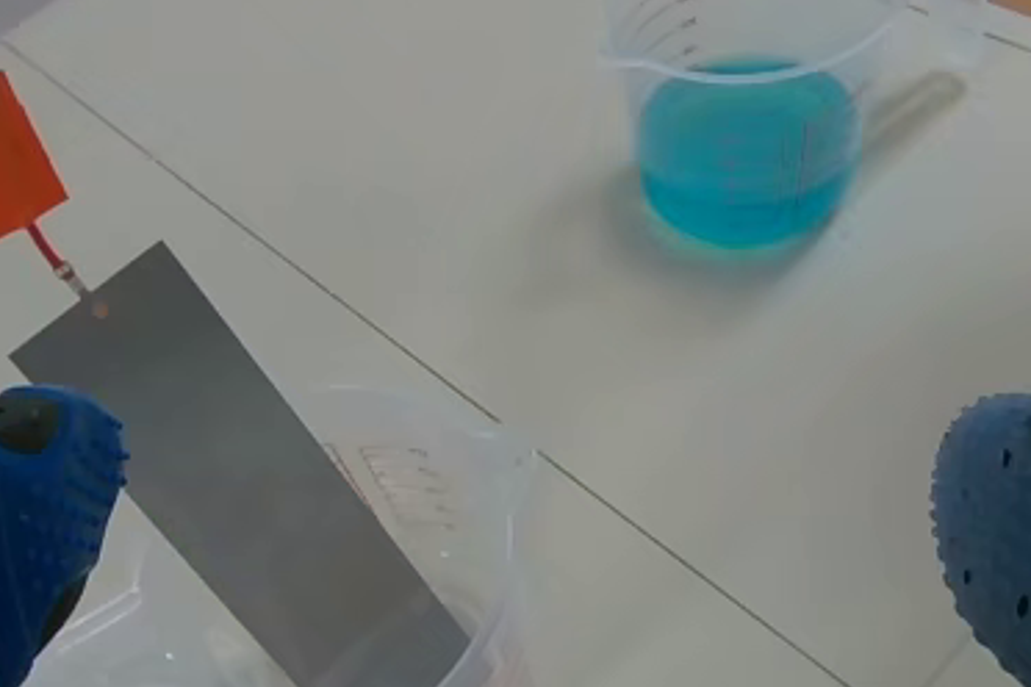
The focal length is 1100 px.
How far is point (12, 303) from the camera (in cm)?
43.4
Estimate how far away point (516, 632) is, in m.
0.312
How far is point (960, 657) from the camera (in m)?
0.282
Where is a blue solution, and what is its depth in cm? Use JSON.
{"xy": [746, 167], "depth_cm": 35.0}
